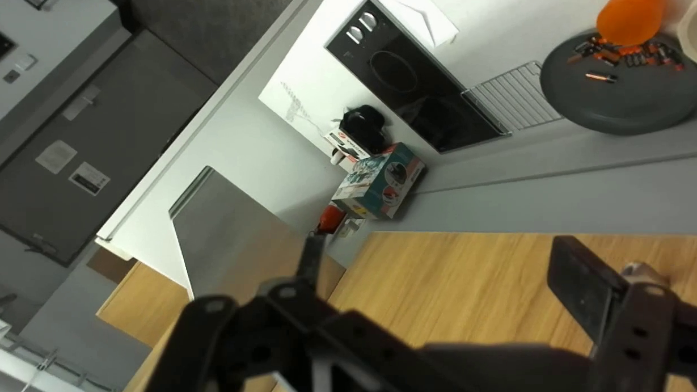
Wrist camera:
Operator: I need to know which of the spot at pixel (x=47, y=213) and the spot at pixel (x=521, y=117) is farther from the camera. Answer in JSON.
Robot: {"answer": "spot at pixel (x=47, y=213)"}
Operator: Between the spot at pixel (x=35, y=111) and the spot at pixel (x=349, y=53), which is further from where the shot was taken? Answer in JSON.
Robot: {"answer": "spot at pixel (x=35, y=111)"}
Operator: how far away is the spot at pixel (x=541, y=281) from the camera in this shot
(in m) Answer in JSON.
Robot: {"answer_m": 0.30}
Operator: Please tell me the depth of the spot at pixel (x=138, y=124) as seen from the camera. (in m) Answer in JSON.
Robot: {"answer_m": 4.23}
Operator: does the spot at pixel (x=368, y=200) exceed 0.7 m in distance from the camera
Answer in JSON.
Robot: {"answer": true}
